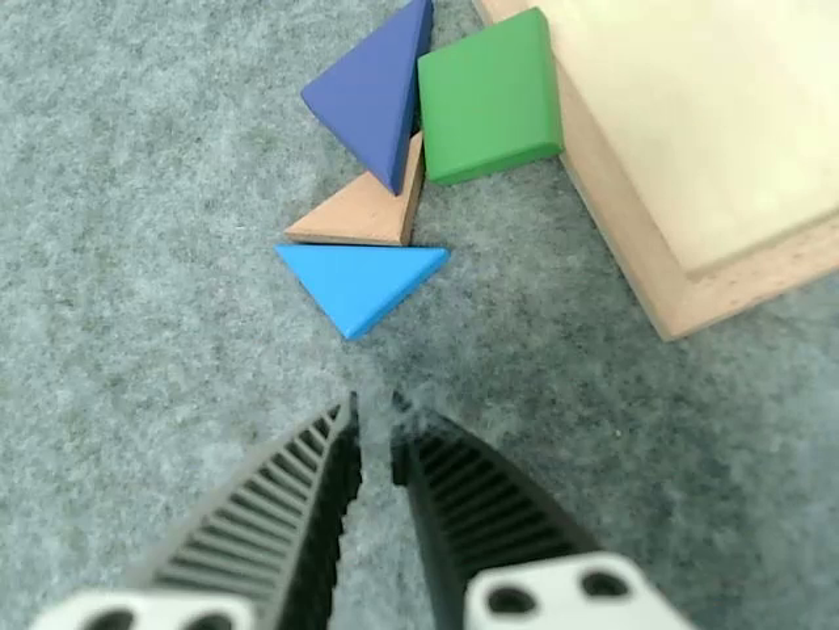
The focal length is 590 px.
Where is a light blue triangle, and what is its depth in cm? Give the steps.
Position in the image: (362, 278)
Endpoints: (360, 335), (362, 246)
Size in pixels = sqrt((362 - 360)**2 + (335 - 246)**2) = 89 px
Actual size ~ 2.4 cm
Depth = focal length * actual size / size in pixels = 590 * 2.4 / 89 = 15.9 cm
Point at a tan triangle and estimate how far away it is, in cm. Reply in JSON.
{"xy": [367, 215], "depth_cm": 16.1}
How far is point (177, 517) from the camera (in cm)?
16.4
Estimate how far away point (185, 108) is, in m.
0.197
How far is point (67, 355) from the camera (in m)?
0.185
